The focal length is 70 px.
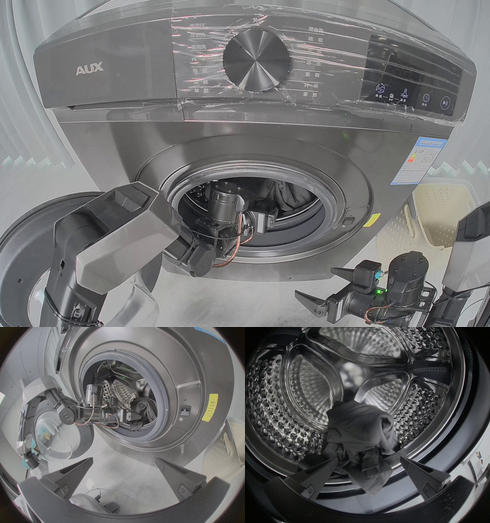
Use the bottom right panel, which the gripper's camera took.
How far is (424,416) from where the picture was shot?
200 millimetres

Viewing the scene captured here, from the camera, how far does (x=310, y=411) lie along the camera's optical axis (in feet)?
0.656

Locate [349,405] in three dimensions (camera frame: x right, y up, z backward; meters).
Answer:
(-0.041, 0.045, -0.144)

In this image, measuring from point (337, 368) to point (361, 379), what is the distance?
7.6 cm

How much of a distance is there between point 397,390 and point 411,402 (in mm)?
86

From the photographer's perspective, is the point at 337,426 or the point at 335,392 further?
the point at 335,392

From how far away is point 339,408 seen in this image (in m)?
0.142

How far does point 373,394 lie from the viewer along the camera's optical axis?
9.20 inches

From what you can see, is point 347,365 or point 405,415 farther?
point 405,415

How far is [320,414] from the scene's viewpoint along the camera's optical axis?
22.3cm

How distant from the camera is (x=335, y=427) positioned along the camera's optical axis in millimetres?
121

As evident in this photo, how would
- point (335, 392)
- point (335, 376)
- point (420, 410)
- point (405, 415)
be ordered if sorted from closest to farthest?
point (335, 376)
point (335, 392)
point (420, 410)
point (405, 415)

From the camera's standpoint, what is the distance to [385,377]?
20.3cm

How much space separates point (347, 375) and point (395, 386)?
0.674 ft

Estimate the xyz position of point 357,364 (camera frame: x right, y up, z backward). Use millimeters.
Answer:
(-26, 168, -144)

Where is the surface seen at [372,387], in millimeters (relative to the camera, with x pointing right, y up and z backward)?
(19, 128, -209)

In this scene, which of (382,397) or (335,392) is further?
(382,397)

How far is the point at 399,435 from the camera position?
27.7 cm

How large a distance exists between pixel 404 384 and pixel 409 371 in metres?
0.063

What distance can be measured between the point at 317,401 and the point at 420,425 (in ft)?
1.244

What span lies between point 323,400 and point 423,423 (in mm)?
361

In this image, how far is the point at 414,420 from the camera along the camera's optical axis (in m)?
0.234

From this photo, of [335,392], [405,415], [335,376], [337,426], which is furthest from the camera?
[405,415]
